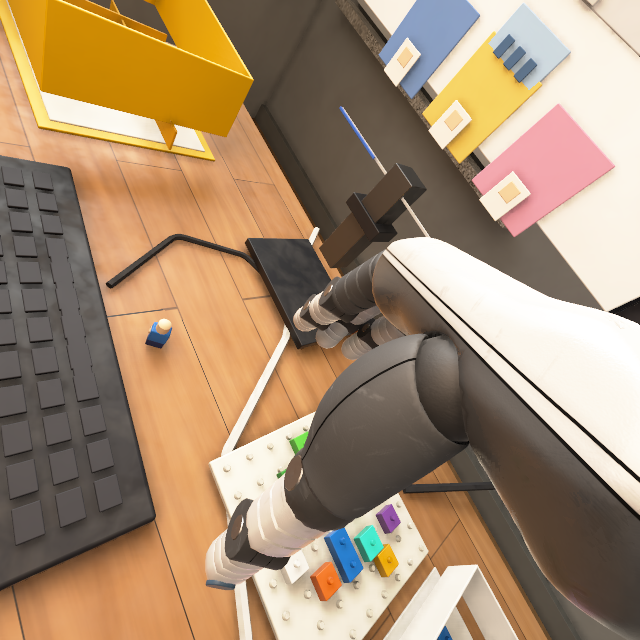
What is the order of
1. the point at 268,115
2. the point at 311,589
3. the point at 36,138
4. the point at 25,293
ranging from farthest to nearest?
the point at 268,115 → the point at 36,138 → the point at 311,589 → the point at 25,293

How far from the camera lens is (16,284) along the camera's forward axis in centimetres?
45.0

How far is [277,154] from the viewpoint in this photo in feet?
8.303

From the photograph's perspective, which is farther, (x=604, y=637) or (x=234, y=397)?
(x=604, y=637)

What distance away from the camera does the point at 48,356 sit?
1.398 feet

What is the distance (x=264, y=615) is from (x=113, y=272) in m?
0.525

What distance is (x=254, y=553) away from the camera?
5.86 inches

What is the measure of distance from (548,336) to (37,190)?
681mm

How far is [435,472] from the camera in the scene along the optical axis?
0.755 metres

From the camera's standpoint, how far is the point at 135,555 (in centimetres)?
40.2

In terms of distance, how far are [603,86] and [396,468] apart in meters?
0.500

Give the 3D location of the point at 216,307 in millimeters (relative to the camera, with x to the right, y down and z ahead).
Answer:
(-186, -23, 641)

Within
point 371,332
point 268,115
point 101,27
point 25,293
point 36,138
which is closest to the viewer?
point 371,332

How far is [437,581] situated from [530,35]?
2.668ft

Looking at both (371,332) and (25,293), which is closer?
(371,332)

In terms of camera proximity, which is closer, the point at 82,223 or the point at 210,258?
the point at 82,223

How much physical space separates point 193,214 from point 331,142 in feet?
5.884

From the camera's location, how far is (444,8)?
482 millimetres

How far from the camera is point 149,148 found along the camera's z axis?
74.3 cm

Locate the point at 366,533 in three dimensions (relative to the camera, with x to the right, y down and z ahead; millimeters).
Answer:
(72, 329, 548)

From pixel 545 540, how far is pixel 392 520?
590 millimetres

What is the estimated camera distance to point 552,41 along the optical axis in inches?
16.11

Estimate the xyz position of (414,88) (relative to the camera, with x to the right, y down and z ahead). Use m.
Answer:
(0.140, -0.342, 0.527)
